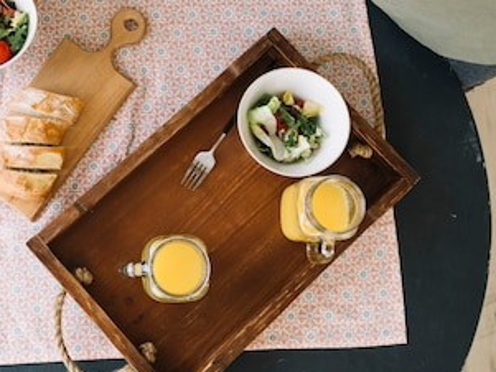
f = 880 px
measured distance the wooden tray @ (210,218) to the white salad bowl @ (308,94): 19.7 centimetres
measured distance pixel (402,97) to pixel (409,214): 15.4 centimetres
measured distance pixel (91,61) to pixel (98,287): 29.2 centimetres
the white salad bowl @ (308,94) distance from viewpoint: 108.9 centimetres
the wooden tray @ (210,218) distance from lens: 111.1 centimetres
